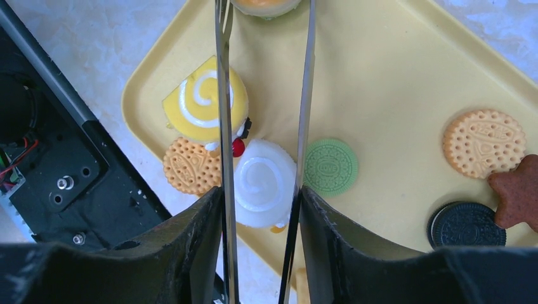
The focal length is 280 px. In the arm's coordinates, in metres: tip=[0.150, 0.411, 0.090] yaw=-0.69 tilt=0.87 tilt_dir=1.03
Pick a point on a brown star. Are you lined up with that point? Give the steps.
Brown star: pixel (514, 185)
Where the gripper would land if lowered straight down: (272, 183)
Error right in the picture ≈ 0.157 m
Error up in the picture ≈ 0.001 m
Picture right, in the arm's axes = (cos(yaw), sin(yaw)) = (cos(-0.69), sin(-0.69)) = (0.771, -0.637)
Picture up, in the arm's axes = (-sin(yaw), cos(yaw)) = (0.637, 0.771)
Move = error right × picture right + error up × picture up = 0.157 × (0.771, -0.637) + 0.001 × (0.637, 0.771) = (0.122, -0.099) m
Goal = tip + move = (0.150, 0.411) + (0.122, -0.099) = (0.272, 0.312) m
Distance to move = √(0.122² + (-0.099)²) = 0.157 m
Lined up (within 0.02 m)? 0.157 ≥ 0.02, so no
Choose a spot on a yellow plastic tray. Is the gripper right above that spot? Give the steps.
Yellow plastic tray: pixel (408, 71)
Where the gripper would land if lowered straight down: (272, 183)
Error right in the picture ≈ 0.096 m
Error up in the picture ≈ 0.082 m
Picture right, in the arm's axes = (cos(yaw), sin(yaw)) = (cos(-0.69), sin(-0.69)) = (0.771, -0.637)
Picture up, in the arm's axes = (-sin(yaw), cos(yaw)) = (0.637, 0.771)
Move = error right × picture right + error up × picture up = 0.096 × (0.771, -0.637) + 0.082 × (0.637, 0.771) = (0.126, 0.002) m
Goal = tip + move = (0.150, 0.411) + (0.126, 0.002) = (0.276, 0.413) m
Distance to move = √(0.126² + 0.002²) = 0.126 m
Lined up (within 0.02 m)? 0.126 ≥ 0.02, so no
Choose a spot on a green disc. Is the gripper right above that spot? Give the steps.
Green disc: pixel (331, 164)
Where the gripper would land if lowered straight down: (272, 183)
Error right in the picture ≈ 0.041 m
Error up in the picture ≈ 0.013 m
Picture right, in the arm's axes = (cos(yaw), sin(yaw)) = (cos(-0.69), sin(-0.69)) = (0.771, -0.637)
Picture up, in the arm's axes = (-sin(yaw), cos(yaw)) = (0.637, 0.771)
Move = error right × picture right + error up × picture up = 0.041 × (0.771, -0.637) + 0.013 × (0.637, 0.771) = (0.040, -0.016) m
Goal = tip + move = (0.150, 0.411) + (0.040, -0.016) = (0.190, 0.395) m
Distance to move = √(0.040² + (-0.016)²) = 0.043 m
Lined up (within 0.02 m)? 0.043 ≥ 0.02, so no
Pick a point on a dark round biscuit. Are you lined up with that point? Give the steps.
Dark round biscuit: pixel (462, 226)
Where the gripper would land if lowered straight down: (272, 183)
Error right in the picture ≈ 0.130 m
Error up in the picture ≈ -0.029 m
Picture right, in the arm's axes = (cos(yaw), sin(yaw)) = (cos(-0.69), sin(-0.69)) = (0.771, -0.637)
Picture up, in the arm's axes = (-sin(yaw), cos(yaw)) = (0.637, 0.771)
Move = error right × picture right + error up × picture up = 0.130 × (0.771, -0.637) + (-0.029) × (0.637, 0.771) = (0.082, -0.105) m
Goal = tip + move = (0.150, 0.411) + (0.082, -0.105) = (0.232, 0.306) m
Distance to move = √(0.082² + (-0.105)²) = 0.133 m
Lined up (within 0.02 m)? 0.133 ≥ 0.02, so no
